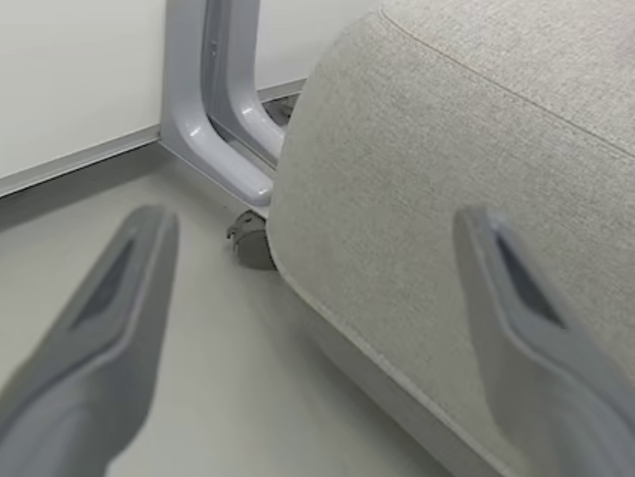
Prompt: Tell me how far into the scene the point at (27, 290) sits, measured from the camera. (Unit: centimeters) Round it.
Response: 69cm

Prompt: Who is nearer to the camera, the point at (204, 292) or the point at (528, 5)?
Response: the point at (528, 5)

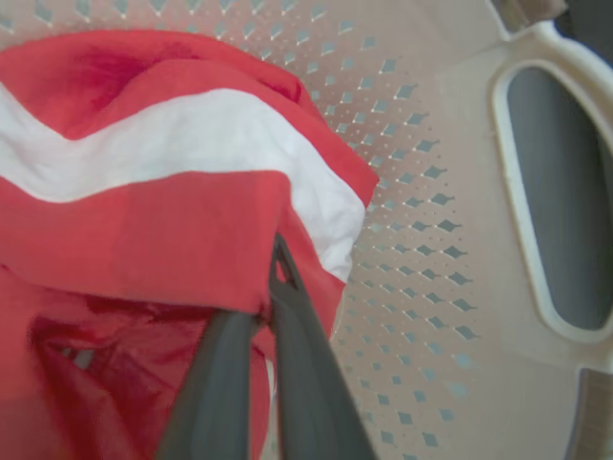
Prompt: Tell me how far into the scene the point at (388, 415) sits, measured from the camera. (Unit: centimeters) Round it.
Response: 16cm

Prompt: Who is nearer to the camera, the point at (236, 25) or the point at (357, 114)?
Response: the point at (236, 25)

